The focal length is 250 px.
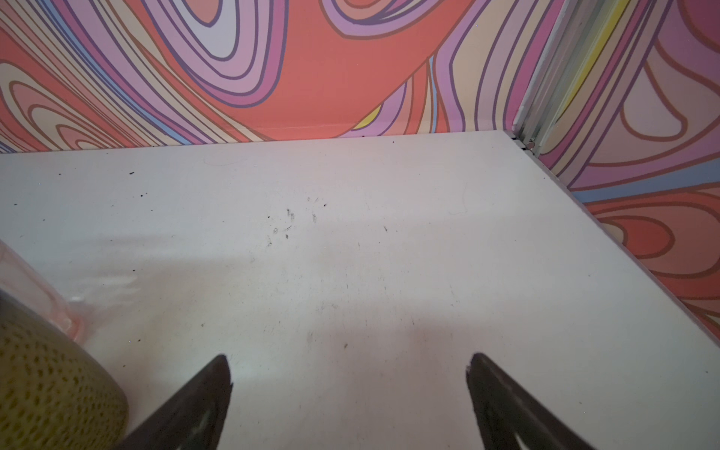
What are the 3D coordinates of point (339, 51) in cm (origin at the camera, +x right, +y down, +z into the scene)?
(-0.9, -21.8, 34.1)

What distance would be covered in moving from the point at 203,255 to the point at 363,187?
17.7 centimetres

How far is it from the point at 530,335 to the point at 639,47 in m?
0.31

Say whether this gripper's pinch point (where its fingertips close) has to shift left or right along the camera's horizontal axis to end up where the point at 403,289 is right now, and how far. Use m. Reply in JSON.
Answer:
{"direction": "right", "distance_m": 0.047}

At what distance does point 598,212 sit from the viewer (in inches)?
12.09

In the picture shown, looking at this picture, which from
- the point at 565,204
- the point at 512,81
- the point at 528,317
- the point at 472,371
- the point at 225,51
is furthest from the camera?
the point at 512,81

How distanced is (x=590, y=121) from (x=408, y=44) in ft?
0.81

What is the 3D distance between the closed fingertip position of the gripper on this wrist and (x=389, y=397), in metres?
0.08

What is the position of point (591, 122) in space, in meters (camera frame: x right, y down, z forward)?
(0.306, -0.118, 0.312)

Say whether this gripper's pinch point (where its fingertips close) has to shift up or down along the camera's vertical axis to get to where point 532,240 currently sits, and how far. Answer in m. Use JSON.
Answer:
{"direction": "up", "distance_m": 0.037}

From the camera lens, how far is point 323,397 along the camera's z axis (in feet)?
0.50

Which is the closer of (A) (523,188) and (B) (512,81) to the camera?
(A) (523,188)

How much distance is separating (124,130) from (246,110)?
0.663 feet

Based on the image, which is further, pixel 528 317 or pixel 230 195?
pixel 230 195

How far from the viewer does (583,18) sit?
0.30 m

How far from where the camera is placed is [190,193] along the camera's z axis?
0.970 feet

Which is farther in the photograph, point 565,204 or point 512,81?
point 512,81

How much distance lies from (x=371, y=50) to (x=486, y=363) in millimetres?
367

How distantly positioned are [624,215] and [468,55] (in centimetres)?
25.9

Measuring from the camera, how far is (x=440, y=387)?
0.505ft

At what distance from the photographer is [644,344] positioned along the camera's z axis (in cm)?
16.8

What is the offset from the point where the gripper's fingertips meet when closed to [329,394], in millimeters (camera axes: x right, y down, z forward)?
(-9, 47, 60)

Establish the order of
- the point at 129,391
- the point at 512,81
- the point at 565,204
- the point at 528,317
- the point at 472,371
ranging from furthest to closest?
the point at 512,81
the point at 565,204
the point at 528,317
the point at 129,391
the point at 472,371

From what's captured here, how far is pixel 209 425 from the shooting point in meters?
0.08

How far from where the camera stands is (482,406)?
8.5 centimetres

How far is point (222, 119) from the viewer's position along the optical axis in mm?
393

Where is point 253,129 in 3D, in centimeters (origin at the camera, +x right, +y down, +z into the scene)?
(-14.7, -14.1, 40.3)
